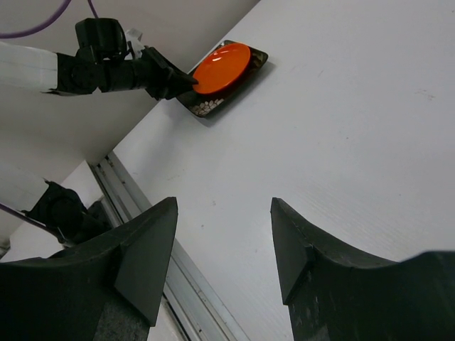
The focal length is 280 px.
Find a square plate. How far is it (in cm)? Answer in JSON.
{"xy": [201, 104], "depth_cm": 59.8}
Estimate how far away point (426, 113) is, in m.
0.357
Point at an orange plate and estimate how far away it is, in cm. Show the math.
Location: (226, 63)
Opposite edges: (197, 92), (245, 44)
Apparent size = sqrt((245 - 197)**2 + (92 - 44)**2) = 68 px
True size ~ 14.5 cm
Depth = focal length * true size / apparent size = 280 * 14.5 / 68 = 59.7 cm
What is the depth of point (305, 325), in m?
0.080
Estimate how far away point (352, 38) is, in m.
0.503
